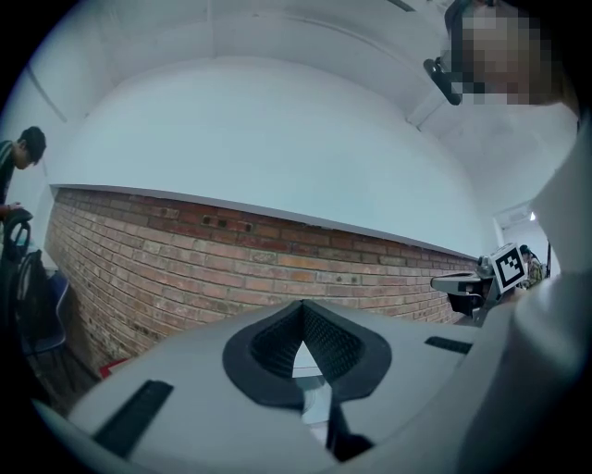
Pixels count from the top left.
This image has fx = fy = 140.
how far away is pixel column 218, row 250 from the camera in this shot
[A] 56 cm [B] 30 cm
Answer: A
how far away is pixel column 346, row 124 from the camera in this shot
[A] 47 cm [B] 72 cm
Answer: B
how far away is pixel column 240, row 117 from the camera in this shot
[A] 57 cm [B] 121 cm [C] 26 cm
Answer: A
how far away is pixel column 310, row 217 from the camera in this shot
[A] 114 cm [B] 26 cm [C] 54 cm
Answer: C
how far away is pixel column 204, row 168 from the camera in this shot
[A] 25 cm [B] 13 cm [C] 47 cm
Answer: C
how far away is pixel column 381, row 209 from the camera in this shot
[A] 37 cm [B] 22 cm [C] 62 cm
Answer: C
Find the distance between pixel column 339, row 326 and the camera.
[A] 7 cm [B] 15 cm [C] 69 cm [D] 32 cm
Answer: A
Q: distance between pixel column 310, row 217 and pixel column 204, row 168?
[A] 196 cm [B] 76 cm [C] 47 cm [D] 122 cm
Answer: C
